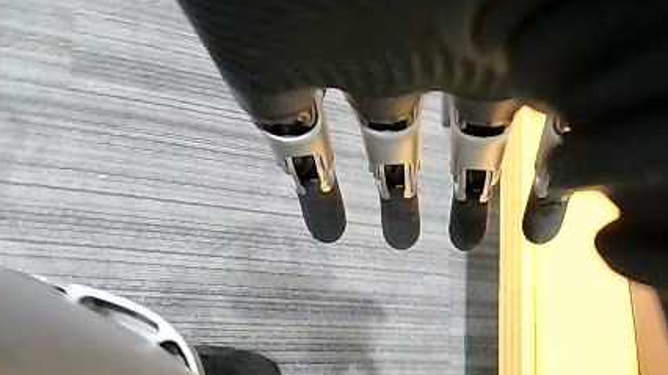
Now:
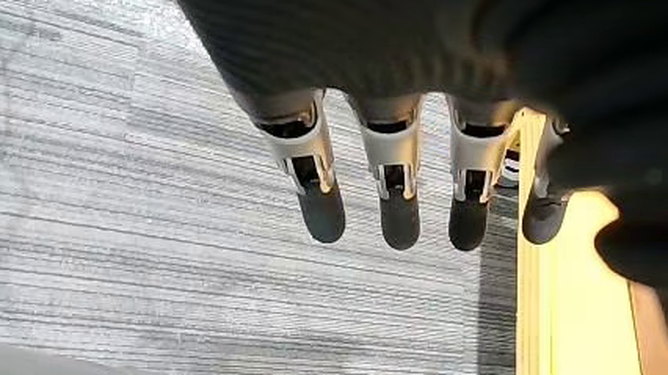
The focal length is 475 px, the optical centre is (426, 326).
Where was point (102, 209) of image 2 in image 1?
[50, 166]
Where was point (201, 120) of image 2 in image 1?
[151, 61]
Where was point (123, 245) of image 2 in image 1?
[75, 204]
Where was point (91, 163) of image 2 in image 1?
[35, 116]
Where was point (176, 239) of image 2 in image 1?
[133, 195]
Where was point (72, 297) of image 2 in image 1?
[27, 262]
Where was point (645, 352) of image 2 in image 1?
[639, 298]
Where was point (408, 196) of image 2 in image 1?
on the gripper
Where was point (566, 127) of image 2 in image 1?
on the gripper
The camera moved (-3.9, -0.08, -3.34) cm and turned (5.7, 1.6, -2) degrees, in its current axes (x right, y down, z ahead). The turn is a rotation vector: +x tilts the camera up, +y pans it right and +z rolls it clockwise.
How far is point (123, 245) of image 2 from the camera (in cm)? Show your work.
Same point in image 1: (75, 204)
Lens distortion: small
Without the rotation = (75, 204) rotated by (-5.7, -1.6, 2) degrees = (66, 239)
Parallax in x = 66 - 123 = -57 px
Pixels from centre = 66 - 426 = -360 px
Depth = (focal length * move right - pixels from centre * move ahead) / parallax = (475 * (-3.9) - (-360) * (-3.34)) / (-57) = (-1852.5 - 1202.4) / (-57) = -3054.9 / (-57) = 53.6 cm
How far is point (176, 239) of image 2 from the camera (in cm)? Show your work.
Same point in image 1: (133, 195)
Lens distortion: small
Without the rotation = (133, 195) rotated by (-5.7, -1.6, 2) degrees = (125, 233)
Parallax in x = 125 - 176 = -51 px
Pixels from centre = 125 - 426 = -301 px
Depth = (focal length * move right - pixels from centre * move ahead) / parallax = (475 * (-3.9) - (-301) * (-3.34)) / (-51) = (-1852.5 - 1005.34) / (-51) = -2857.84 / (-51) = 56.0 cm
